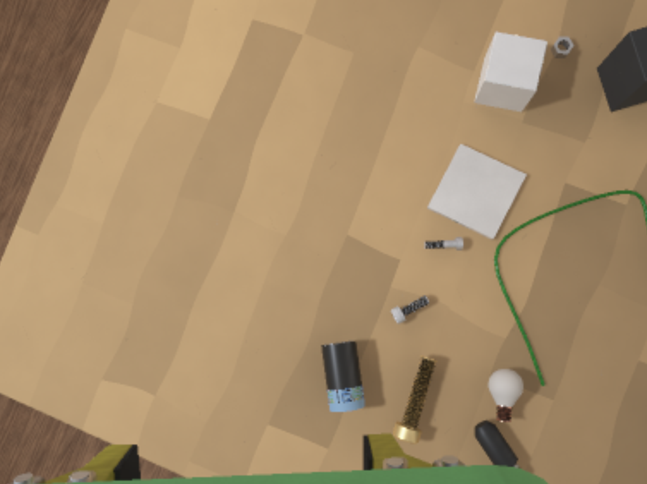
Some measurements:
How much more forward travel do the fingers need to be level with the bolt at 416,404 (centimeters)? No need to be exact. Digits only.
28
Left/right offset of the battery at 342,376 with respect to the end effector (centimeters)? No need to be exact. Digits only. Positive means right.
+4
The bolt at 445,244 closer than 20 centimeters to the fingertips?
nope
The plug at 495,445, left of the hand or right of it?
right
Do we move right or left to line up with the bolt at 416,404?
right
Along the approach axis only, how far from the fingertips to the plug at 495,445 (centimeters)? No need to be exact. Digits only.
26
